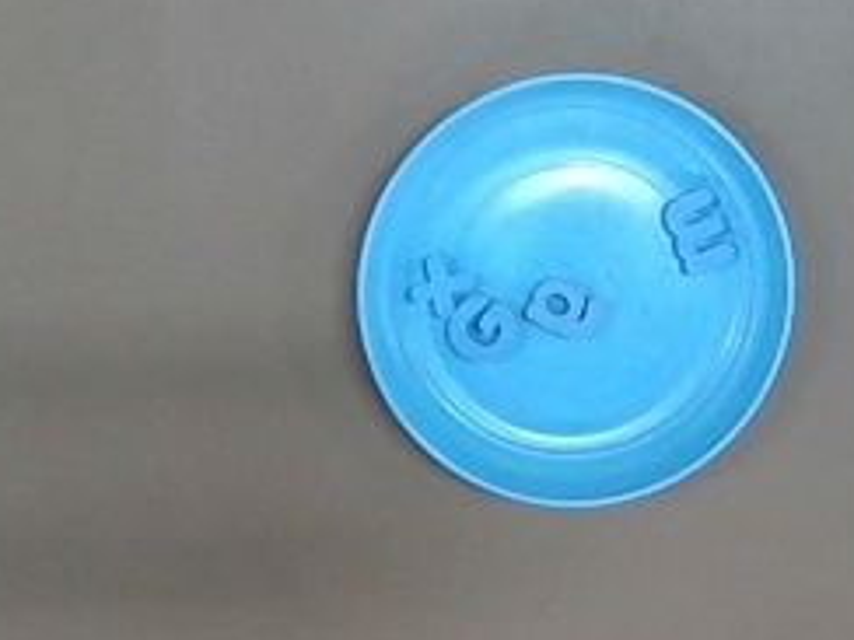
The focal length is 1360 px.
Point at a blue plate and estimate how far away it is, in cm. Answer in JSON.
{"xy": [575, 292], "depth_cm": 63.1}
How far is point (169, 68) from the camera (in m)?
0.614
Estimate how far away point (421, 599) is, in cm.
66.6
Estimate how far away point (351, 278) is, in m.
0.634
